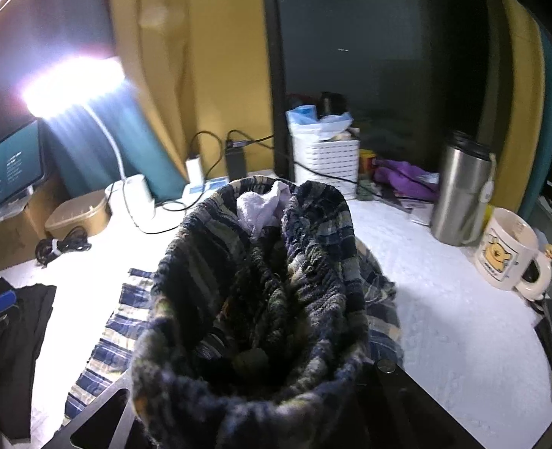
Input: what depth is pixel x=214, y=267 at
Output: 3.6 inches
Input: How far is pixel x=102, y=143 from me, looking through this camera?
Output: 14.0 inches
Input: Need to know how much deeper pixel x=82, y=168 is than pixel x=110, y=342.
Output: 7.3 inches
